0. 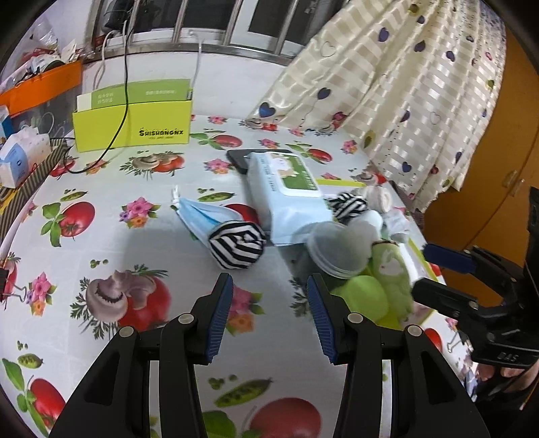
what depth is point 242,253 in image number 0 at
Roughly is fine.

About 0.21 m from the camera.

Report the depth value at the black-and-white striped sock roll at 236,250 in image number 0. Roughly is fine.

It's about 0.20 m away.

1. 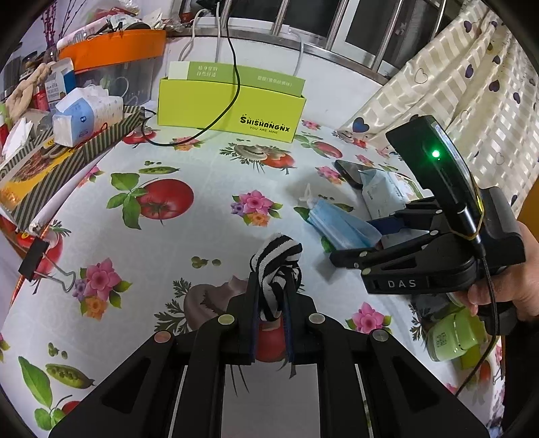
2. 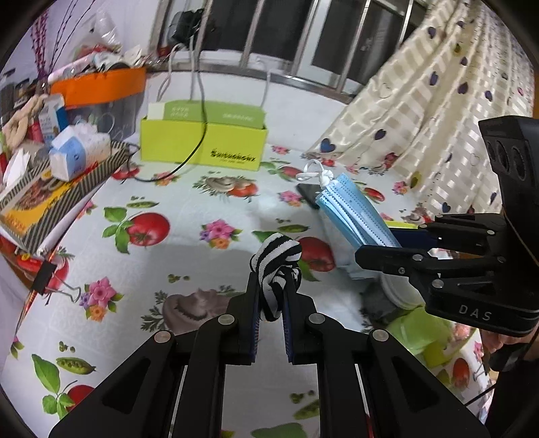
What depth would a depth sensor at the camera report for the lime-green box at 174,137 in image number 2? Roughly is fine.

That's 0.36 m.

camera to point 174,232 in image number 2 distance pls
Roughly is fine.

0.26 m, roughly.

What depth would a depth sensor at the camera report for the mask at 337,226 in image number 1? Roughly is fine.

I'd say 0.20 m.

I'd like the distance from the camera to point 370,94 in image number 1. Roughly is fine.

It's 0.44 m away.

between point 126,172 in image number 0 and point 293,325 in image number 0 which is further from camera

Point 126,172 in image number 0, by depth.

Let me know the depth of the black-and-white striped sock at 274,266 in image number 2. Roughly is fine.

About 0.11 m from the camera.

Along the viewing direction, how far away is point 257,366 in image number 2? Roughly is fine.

Depth: 0.16 m.

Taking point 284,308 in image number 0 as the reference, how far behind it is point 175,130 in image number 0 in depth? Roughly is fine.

0.15 m, approximately.

